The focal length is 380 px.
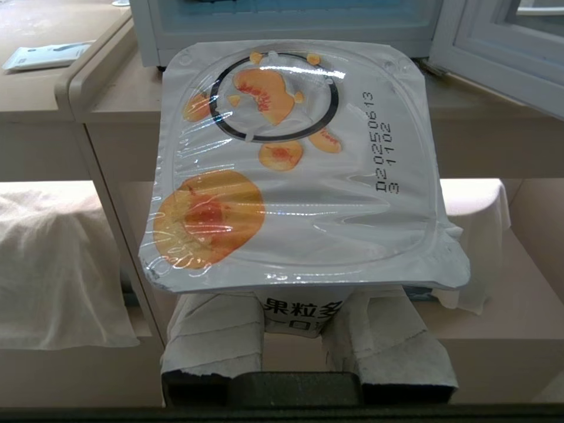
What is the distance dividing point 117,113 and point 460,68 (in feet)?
1.240

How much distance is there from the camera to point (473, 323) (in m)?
0.807

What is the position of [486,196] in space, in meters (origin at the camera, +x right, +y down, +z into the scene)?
(0.360, -0.026, 0.703)

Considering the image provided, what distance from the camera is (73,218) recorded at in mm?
685

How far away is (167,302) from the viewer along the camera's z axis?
71.5 cm

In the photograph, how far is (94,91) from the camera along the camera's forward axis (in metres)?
0.430

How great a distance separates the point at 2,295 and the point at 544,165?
3.142 feet

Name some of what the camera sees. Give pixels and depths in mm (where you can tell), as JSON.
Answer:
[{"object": "door", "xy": [532, 64], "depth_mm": 367}, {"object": "cup", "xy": [296, 170]}]

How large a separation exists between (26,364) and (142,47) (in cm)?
76.3

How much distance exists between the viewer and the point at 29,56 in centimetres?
51.0

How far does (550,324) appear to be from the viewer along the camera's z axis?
0.815 m

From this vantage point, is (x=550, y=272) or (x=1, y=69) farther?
(x=550, y=272)

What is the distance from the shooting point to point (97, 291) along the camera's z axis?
2.364ft

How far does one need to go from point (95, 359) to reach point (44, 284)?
206 millimetres

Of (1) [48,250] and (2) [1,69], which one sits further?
(1) [48,250]

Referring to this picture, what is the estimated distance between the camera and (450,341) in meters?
0.782

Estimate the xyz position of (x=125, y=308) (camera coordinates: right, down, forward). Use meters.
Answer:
(-0.323, 0.199, 0.759)

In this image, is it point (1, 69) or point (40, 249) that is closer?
point (1, 69)
